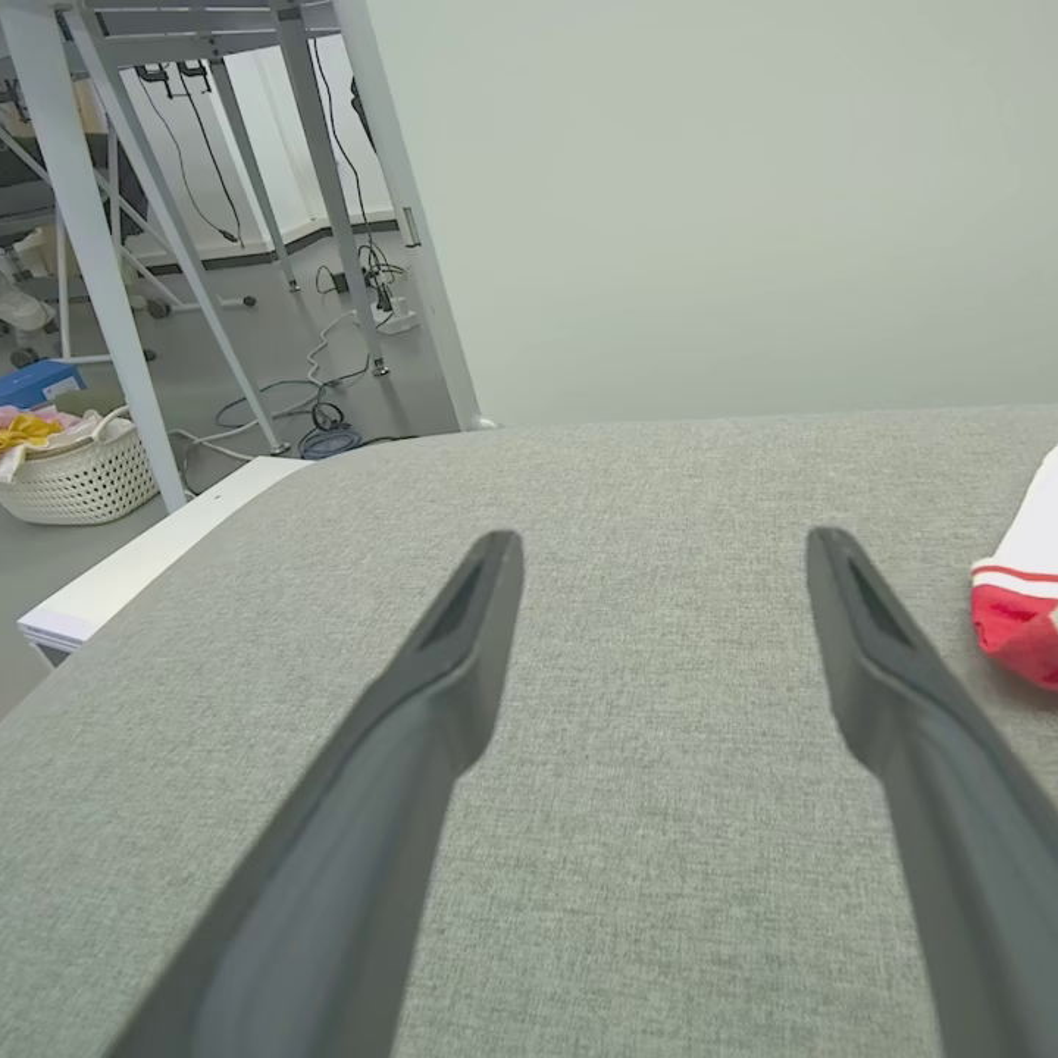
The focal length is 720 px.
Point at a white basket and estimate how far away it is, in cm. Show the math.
Position in the image: (83, 487)
Edges: (57, 451), (89, 523)
Size in the image = sqrt((89 - 57)^2 + (523 - 451)^2) = 79 px
Real size: about 13.0 cm
Depth = focal length * real size / size in the image = 720 * 13.0 / 79 = 118.5 cm
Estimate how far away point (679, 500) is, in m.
0.343
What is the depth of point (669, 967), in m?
0.175
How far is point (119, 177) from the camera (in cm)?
202.5
